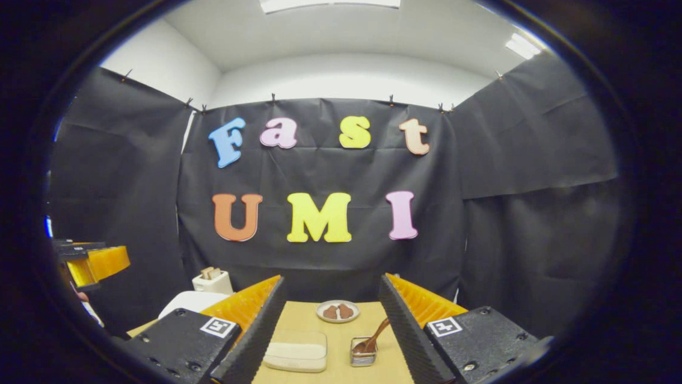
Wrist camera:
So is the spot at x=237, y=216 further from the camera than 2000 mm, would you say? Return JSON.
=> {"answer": false}
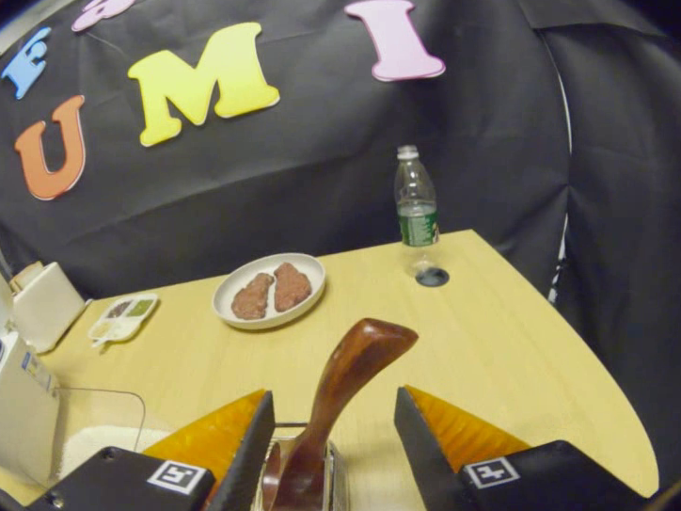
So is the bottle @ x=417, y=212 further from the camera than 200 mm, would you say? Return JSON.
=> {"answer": true}
